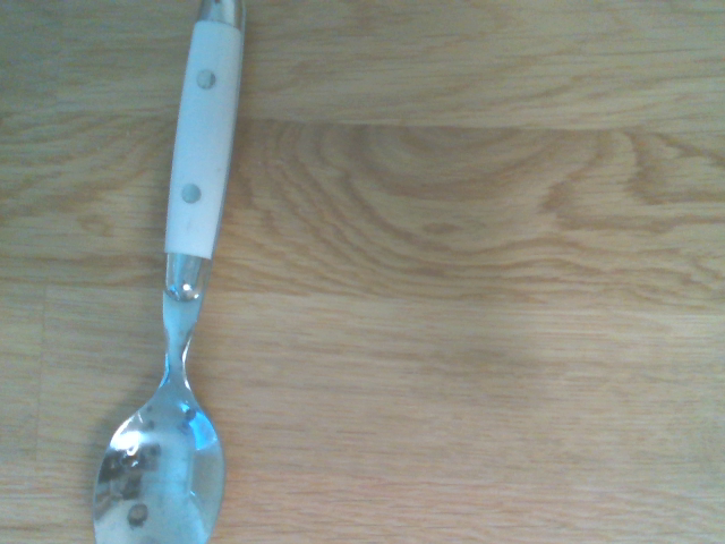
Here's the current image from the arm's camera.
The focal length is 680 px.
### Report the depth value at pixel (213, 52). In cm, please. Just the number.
19.1

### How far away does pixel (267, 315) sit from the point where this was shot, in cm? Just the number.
20.2

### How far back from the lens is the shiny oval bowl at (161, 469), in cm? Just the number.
19.0

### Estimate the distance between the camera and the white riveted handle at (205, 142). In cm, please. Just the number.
18.9

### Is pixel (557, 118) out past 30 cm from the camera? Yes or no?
No

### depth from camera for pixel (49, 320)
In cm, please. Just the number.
20.3

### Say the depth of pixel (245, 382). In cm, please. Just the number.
20.2

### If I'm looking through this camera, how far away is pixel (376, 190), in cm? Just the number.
20.3

